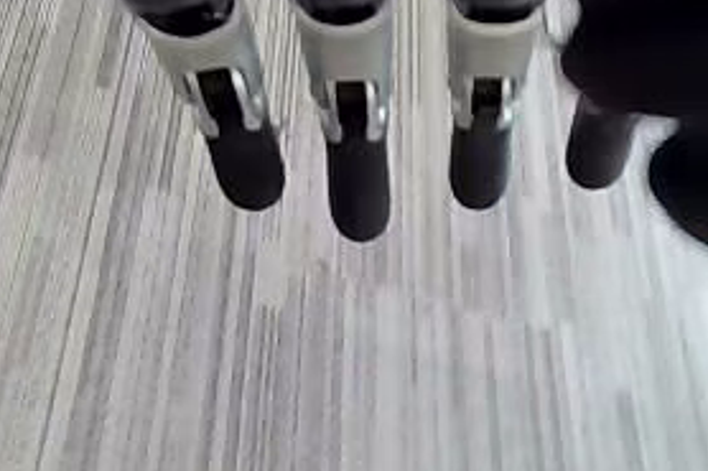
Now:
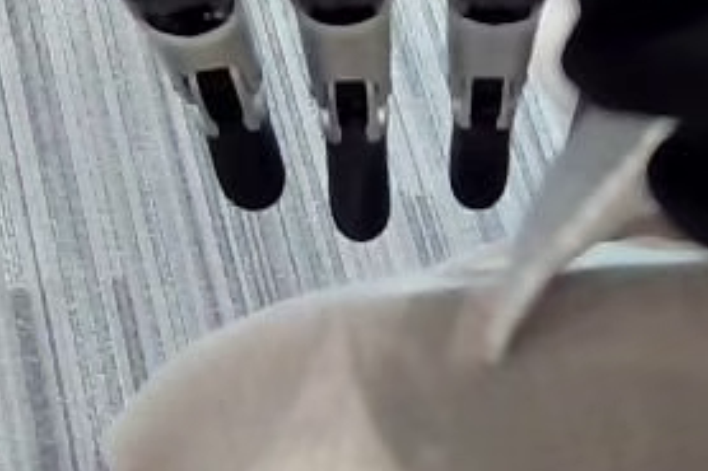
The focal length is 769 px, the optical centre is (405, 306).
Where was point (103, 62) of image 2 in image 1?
[169, 306]
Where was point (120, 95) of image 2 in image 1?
[174, 341]
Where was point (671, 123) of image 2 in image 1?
on the gripper
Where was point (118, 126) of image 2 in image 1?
[161, 370]
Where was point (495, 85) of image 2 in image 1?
on the gripper
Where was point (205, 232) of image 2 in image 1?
out of view
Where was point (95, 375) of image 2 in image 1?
out of view
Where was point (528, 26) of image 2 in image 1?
on the gripper
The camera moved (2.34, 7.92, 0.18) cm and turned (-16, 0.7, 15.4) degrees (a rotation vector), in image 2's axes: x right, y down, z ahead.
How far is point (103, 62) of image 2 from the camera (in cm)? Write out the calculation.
In image 1: (169, 306)
Lens distortion: small
With the camera's turn undone = (169, 306) rotated by (16, -0.7, -15.4) degrees = (131, 155)
Shift in y = 155 - 62 = 93 px
Pixels from centre = 155 - 306 = -151 px
Depth = (focal length * move down - pixels from centre * move ahead) / shift = (769 * 7.92 - (-151) * 0.18) / 93 = (6090.48 - (-27.18)) / 93 = 6117.66 / 93 = 65.8 cm
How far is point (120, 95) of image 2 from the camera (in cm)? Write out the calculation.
In image 1: (174, 341)
Lens distortion: small
With the camera's turn undone = (174, 341) rotated by (16, -0.7, -15.4) degrees = (149, 189)
Shift in y = 189 - 95 = 94 px
Pixels from centre = 189 - 306 = -117 px
Depth = (focal length * move down - pixels from centre * move ahead) / shift = (769 * 7.92 - (-117) * 0.18) / 94 = (6090.48 - (-21.06)) / 94 = 6111.54 / 94 = 65.0 cm
